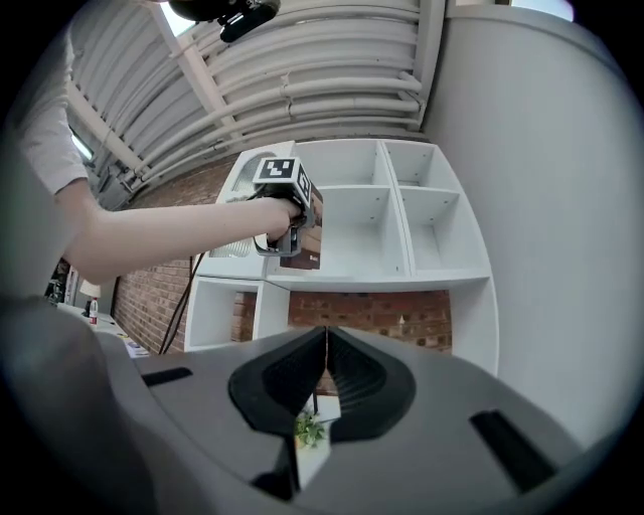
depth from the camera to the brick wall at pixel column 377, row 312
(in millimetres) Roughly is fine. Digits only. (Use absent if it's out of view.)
605

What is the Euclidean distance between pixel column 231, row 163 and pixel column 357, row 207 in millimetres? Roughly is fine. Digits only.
1379

